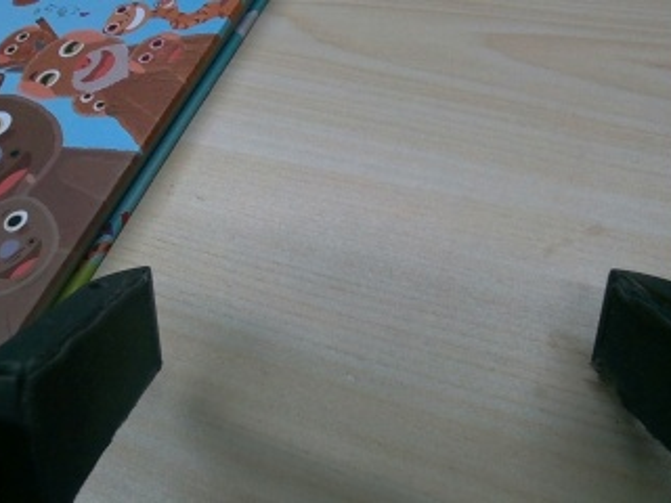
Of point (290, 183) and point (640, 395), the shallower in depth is point (640, 395).
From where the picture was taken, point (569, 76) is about 14 cm away.
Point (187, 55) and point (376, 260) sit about 10 cm from each other.
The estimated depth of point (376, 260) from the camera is 12 cm.
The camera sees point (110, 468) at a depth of 10 cm.
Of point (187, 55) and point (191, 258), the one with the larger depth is point (187, 55).
